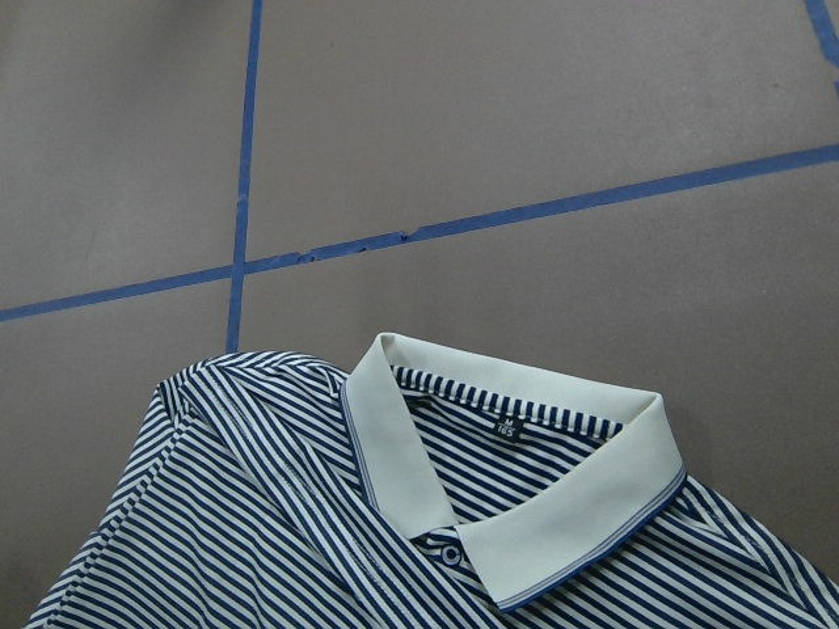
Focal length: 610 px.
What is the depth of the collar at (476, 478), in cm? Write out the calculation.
Actual size ≈ 15.9 cm
Opposite edges: (357, 451), (651, 518)
Apparent size = √((651 − 357)² + (518 − 451)²) = 302 px
Depth = focal length × actual size ÷ apparent size = 610 × 15.9 ÷ 302 = 32.1 cm
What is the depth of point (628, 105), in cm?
38.3
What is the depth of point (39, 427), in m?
0.445
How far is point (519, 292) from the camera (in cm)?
36.2
